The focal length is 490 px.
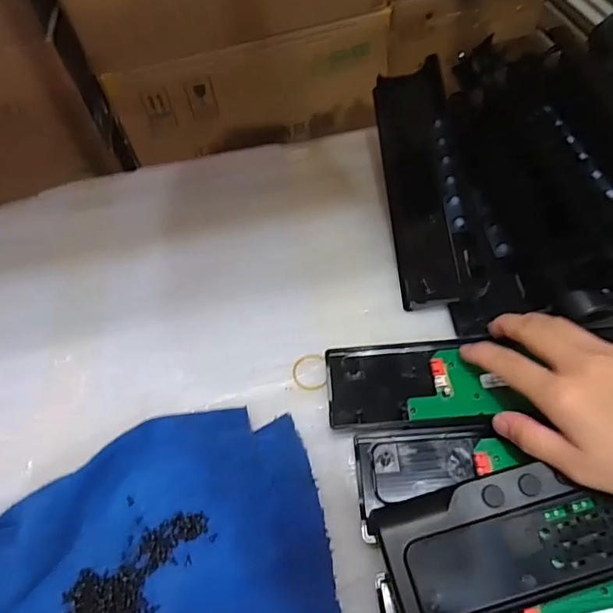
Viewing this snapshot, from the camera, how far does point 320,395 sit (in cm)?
36.5

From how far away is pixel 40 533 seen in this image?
307mm

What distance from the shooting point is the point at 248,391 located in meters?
0.374

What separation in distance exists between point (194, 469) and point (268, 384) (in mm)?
80

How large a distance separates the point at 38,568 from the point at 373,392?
24.1cm

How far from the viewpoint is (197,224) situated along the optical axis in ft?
1.583

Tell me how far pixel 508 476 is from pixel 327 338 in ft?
0.534

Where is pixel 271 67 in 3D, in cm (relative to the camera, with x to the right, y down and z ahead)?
(-6.7, -46.1, 95.6)

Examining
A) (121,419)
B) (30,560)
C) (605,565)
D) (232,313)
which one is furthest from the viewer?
(232,313)

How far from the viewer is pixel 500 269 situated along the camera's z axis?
0.397 metres

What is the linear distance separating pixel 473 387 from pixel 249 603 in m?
0.200

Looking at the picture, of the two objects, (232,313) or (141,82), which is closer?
(232,313)

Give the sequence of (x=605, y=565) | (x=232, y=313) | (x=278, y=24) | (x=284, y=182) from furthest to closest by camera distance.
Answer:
(x=278, y=24) > (x=284, y=182) > (x=232, y=313) > (x=605, y=565)

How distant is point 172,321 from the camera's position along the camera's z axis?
414 mm

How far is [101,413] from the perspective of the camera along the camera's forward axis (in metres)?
0.373

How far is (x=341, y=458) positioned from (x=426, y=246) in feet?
0.620

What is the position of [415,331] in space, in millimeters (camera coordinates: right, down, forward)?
(86, 20, 389)

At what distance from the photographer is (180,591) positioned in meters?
0.298

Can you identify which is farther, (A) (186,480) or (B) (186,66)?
(B) (186,66)

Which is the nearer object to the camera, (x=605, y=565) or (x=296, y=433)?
(x=605, y=565)

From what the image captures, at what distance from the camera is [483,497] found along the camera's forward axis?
0.281m

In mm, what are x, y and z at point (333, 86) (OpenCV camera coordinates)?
(56, -455, 1023)

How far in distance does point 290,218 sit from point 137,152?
0.684 meters
